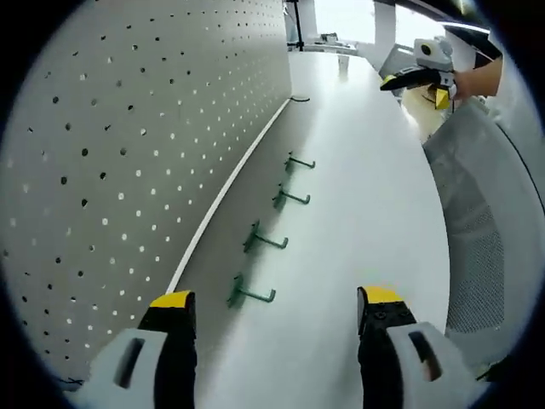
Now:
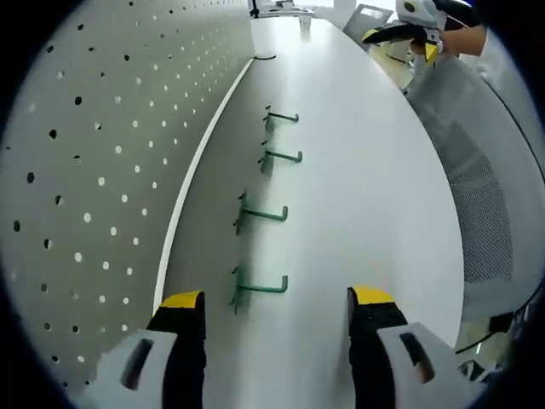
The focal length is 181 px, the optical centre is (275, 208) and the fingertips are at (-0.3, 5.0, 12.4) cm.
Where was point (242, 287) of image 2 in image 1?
[239, 290]
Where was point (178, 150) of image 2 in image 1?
[195, 181]
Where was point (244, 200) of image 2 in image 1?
[256, 227]
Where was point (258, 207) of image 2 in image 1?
[265, 235]
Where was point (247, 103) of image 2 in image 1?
[274, 146]
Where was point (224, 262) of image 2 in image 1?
[230, 270]
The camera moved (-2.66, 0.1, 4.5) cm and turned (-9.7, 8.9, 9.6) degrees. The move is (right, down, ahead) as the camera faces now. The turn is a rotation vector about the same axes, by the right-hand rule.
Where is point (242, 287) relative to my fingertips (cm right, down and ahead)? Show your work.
Match in image 1: (239, 290)
Lens distortion: too large to triangulate
Depth: about 14.4 cm
Right of the camera: about -2.9 cm
Down from the camera: about 6.8 cm
From the fingertips = (right, down, depth) - fingertips = (-2.9, 6.8, 14.4) - (-0.3, 5.0, 12.4) = (-2.6, 1.8, 2.0) cm
Would closing now pinch that exact spot? no
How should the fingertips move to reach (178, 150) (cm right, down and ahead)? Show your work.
Match in image 1: (195, 181)
Lens distortion: too large to triangulate
Depth: about 16.2 cm
Right of the camera: about -10.1 cm
Down from the camera: about -6.0 cm
From the fingertips = (right, down, depth) - fingertips = (-10.1, -6.0, 16.2) - (-0.3, 5.0, 12.4) = (-9.8, -11.0, 3.8) cm
Would closing now pinch that exact spot? no
